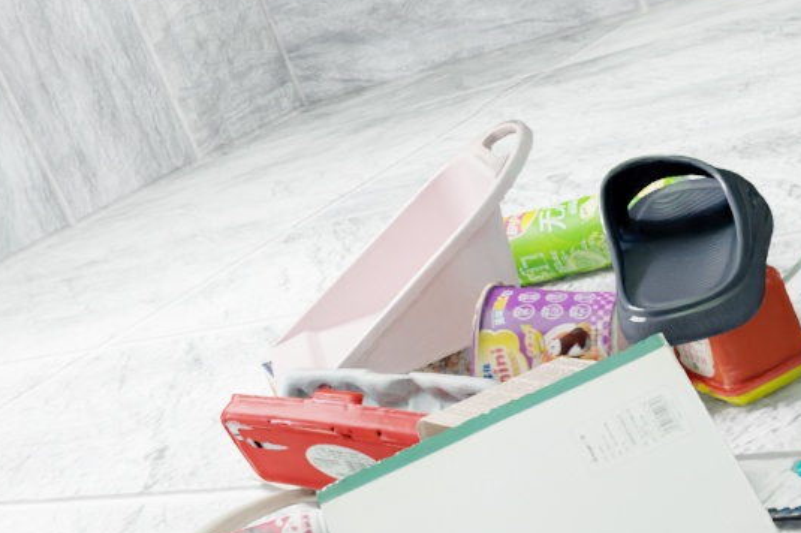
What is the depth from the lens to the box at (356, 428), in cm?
93.2
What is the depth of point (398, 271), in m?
1.033
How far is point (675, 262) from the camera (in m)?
0.841
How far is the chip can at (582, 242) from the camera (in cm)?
127.4
